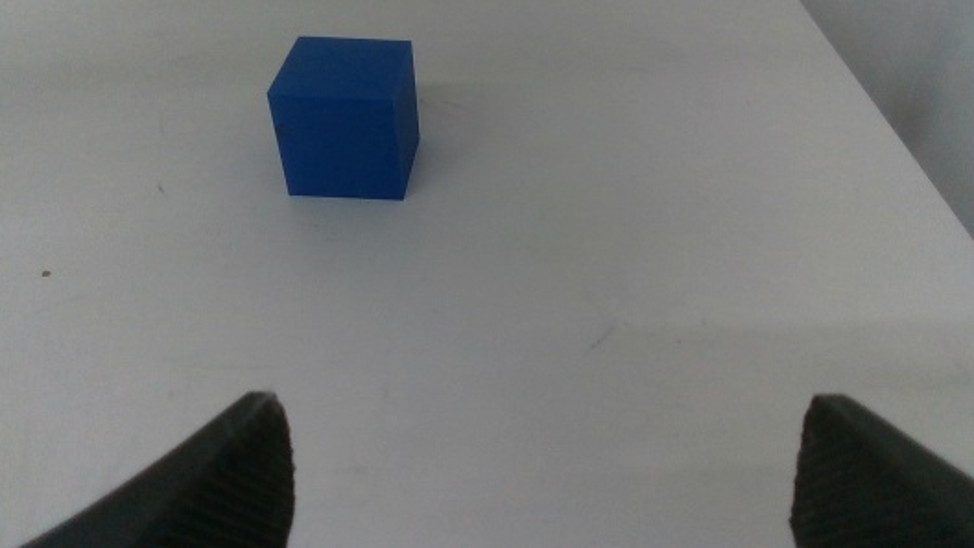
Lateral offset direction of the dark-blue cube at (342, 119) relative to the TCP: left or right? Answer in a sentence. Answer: For alignment with the dark-blue cube at (342, 119), the direction of travel is left.
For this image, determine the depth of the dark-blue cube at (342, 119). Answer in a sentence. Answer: The camera is separated from the dark-blue cube at (342, 119) by 34.1 cm.
